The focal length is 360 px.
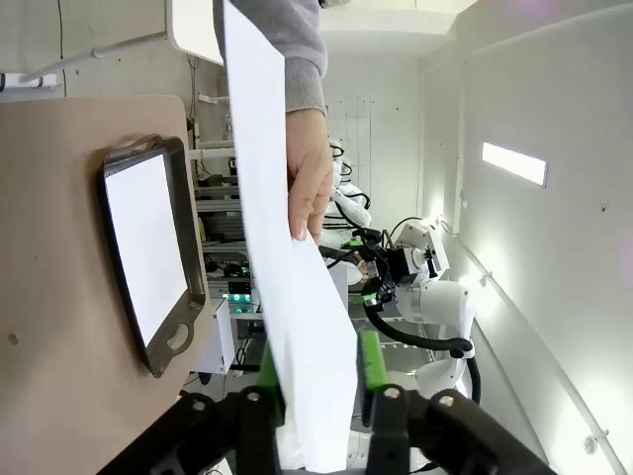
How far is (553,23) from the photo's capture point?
155.4cm

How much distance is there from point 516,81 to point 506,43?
342 mm

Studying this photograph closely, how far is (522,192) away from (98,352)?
9.130 feet

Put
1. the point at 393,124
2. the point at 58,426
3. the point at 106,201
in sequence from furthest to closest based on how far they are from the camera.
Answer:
the point at 393,124, the point at 106,201, the point at 58,426

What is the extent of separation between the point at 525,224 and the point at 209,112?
297.6cm

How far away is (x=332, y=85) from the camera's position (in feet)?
15.442

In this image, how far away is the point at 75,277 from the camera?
0.400 m

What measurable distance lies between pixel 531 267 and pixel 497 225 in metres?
0.646

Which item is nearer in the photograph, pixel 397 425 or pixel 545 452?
pixel 397 425

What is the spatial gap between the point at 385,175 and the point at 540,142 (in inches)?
124.82

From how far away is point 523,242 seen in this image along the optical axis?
95.23 inches

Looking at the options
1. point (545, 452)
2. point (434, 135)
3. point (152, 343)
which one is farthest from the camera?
point (434, 135)

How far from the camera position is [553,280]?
1.995 meters

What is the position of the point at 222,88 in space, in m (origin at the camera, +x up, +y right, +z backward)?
(1.655, -0.979, -3.560)

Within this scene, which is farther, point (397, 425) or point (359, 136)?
point (359, 136)

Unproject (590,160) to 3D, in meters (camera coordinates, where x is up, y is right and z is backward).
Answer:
(0.449, 1.559, -1.530)

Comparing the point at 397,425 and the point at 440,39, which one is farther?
the point at 440,39

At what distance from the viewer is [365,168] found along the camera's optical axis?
203.11 inches

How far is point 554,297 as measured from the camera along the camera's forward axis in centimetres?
197.7

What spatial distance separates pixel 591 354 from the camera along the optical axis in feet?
4.968

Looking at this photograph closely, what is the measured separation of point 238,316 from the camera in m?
2.677

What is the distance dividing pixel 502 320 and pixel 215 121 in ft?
10.766

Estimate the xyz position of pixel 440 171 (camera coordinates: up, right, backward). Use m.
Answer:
(0.902, 1.668, -4.389)
